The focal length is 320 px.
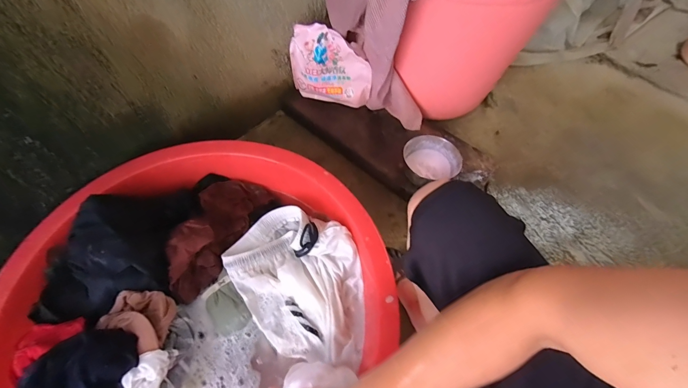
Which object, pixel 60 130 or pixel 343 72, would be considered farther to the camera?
pixel 343 72

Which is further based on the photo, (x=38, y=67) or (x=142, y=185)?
(x=142, y=185)

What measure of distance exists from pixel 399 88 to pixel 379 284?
0.511 meters

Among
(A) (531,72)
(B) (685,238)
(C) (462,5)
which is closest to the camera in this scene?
(C) (462,5)

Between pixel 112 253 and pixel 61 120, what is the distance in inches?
9.68

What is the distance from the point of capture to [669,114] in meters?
0.995

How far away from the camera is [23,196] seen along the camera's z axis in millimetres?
580

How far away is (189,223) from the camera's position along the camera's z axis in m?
0.642

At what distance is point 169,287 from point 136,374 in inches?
5.74

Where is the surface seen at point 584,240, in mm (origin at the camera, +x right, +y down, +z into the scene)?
(585, 113, 783)

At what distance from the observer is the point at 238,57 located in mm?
749

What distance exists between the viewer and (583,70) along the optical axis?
109.4 centimetres

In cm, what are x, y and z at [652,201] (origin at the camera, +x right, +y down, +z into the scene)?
(81.9, 2.0, 85.2)

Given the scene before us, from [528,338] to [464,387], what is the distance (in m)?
0.070

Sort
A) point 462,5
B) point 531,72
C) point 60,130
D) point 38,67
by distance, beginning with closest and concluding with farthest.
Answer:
1. point 38,67
2. point 60,130
3. point 462,5
4. point 531,72

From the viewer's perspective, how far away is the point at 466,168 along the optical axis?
82.7cm

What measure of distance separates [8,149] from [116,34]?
256mm

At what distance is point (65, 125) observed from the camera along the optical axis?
56.3cm

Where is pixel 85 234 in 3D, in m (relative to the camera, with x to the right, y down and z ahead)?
(-0.451, 0.070, 0.562)

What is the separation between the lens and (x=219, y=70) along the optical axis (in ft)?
2.418

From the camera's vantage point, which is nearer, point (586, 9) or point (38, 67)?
point (38, 67)

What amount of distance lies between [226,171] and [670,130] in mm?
1265

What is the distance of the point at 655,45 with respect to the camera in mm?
1106
